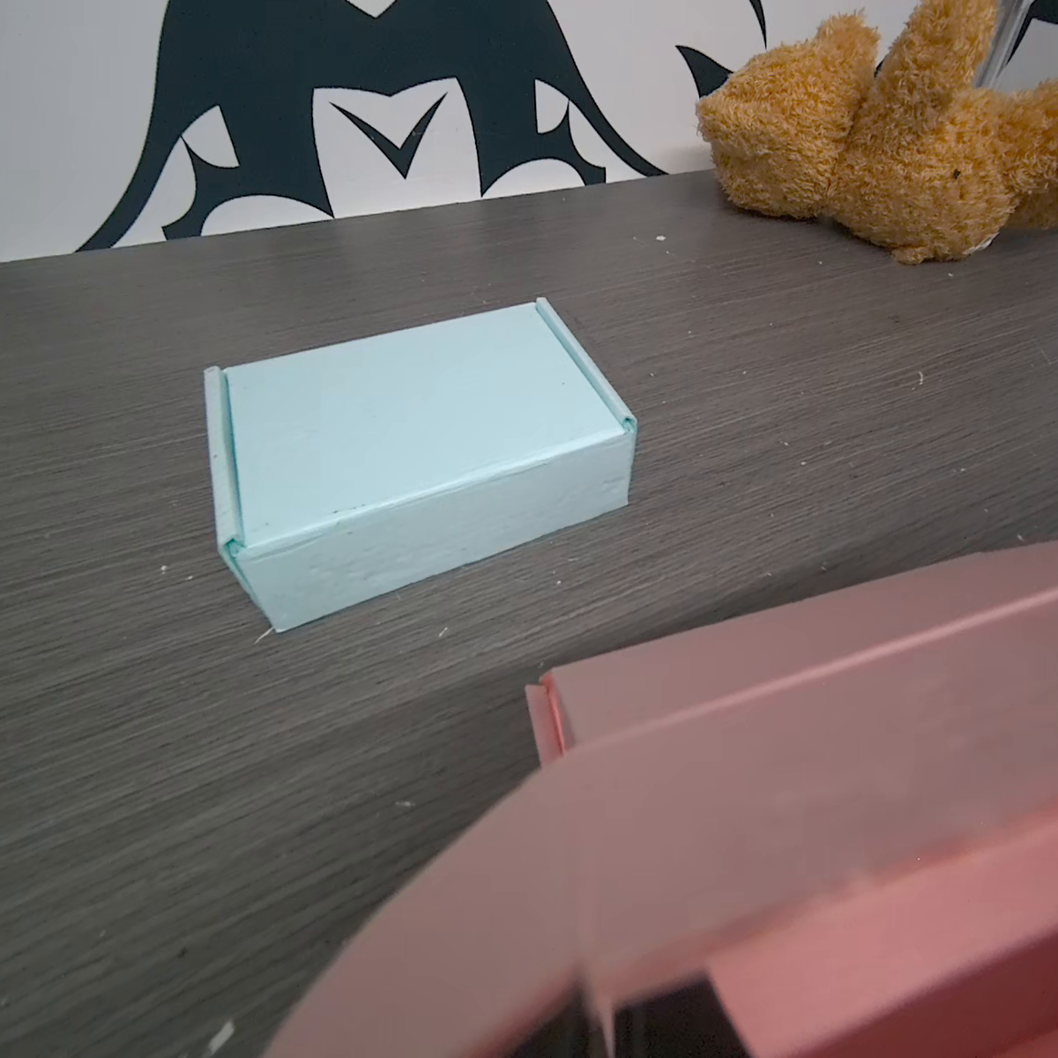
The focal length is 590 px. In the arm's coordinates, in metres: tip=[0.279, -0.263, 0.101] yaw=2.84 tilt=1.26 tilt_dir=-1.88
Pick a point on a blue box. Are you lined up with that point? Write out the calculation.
Blue box: at (406, 439)
Where the gripper would land if lowered straight down: (575, 971)
Offset right in the image ≈ -0.069 m
Offset up in the image ≈ 0.149 m
Image right, in the arm's axes = (cos(yaw), sin(yaw)) = (cos(2.84), sin(2.84)) = (-0.955, 0.297)
Image up, in the arm's axes = (-sin(yaw), cos(yaw)) = (-0.297, -0.955)
Move = offset right · image right + offset up · image up = -0.069 · (-0.955, 0.297) + 0.149 · (-0.297, -0.955) = (0.022, -0.163) m
Target = tip + move = (0.279, -0.263) + (0.022, -0.163) = (0.301, -0.426) m
Distance to move = √(0.022² + (-0.163)²) = 0.164 m
Lined up (within 0.02 m)? 0.164 ≥ 0.02, so no
